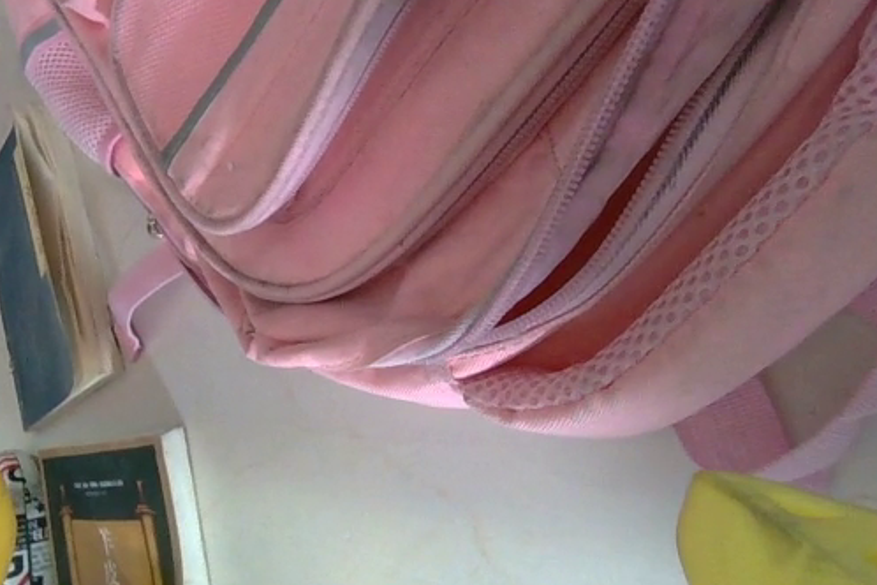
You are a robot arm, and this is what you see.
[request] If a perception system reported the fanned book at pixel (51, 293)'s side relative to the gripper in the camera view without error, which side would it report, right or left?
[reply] Left
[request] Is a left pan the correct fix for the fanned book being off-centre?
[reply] Yes
